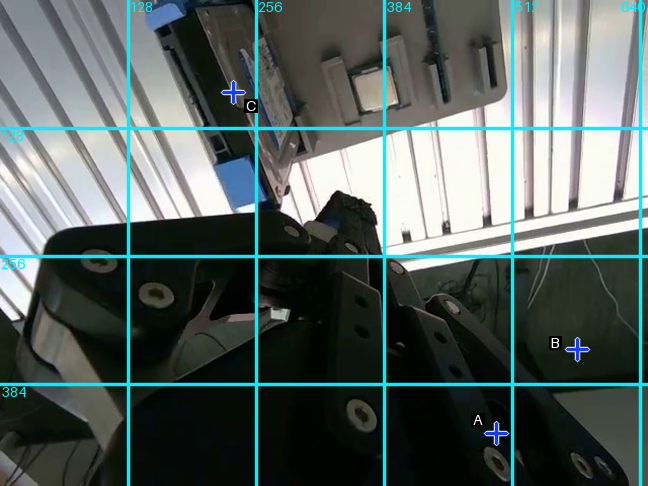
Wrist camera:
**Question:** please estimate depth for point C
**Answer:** It's about 195 mm away.

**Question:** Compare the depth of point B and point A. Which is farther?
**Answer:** Point B.

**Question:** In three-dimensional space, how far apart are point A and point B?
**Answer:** It comes to 1865 mm.

